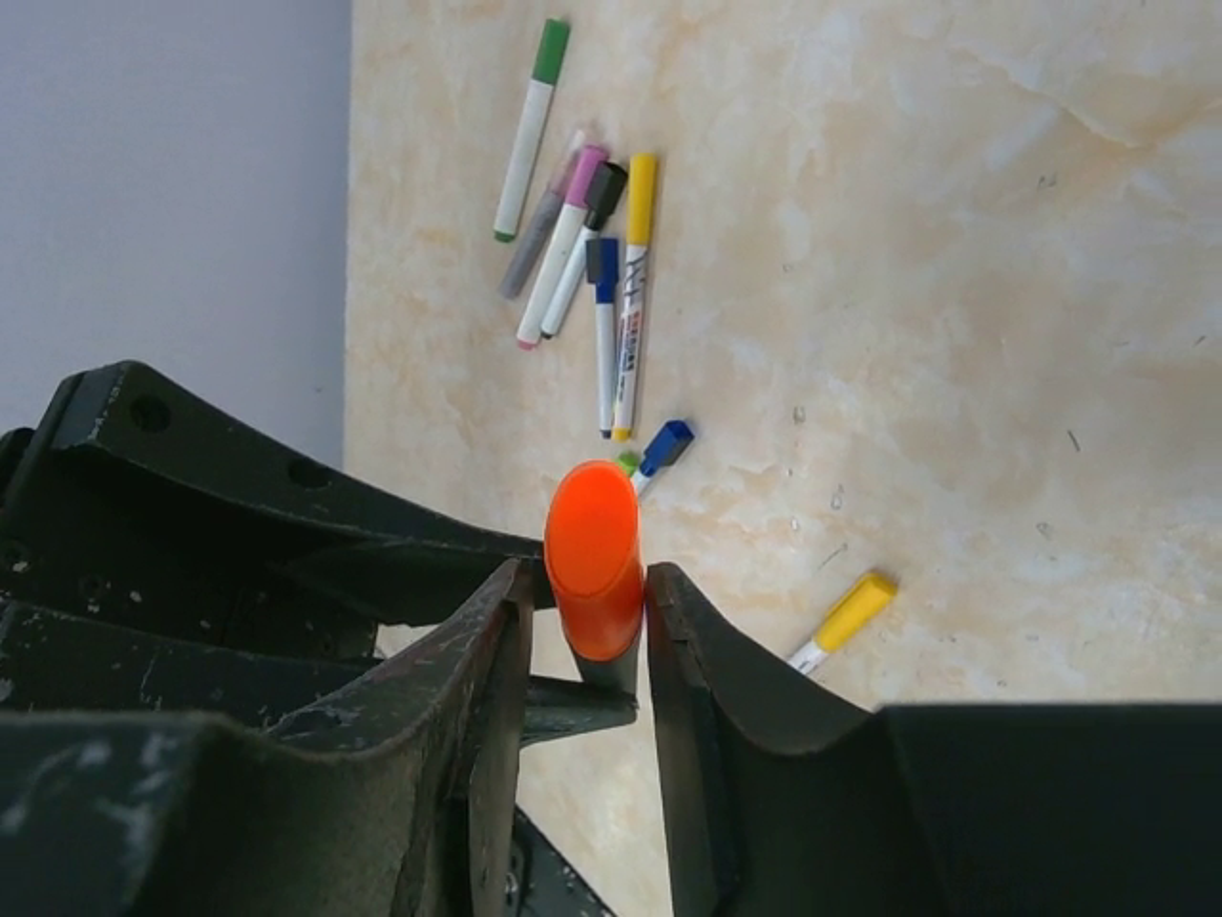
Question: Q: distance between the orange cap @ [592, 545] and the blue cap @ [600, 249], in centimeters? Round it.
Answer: I'd say 28 cm.

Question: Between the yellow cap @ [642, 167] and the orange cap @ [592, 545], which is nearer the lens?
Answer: Should be the orange cap.

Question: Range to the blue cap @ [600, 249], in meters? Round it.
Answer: Its depth is about 0.38 m.

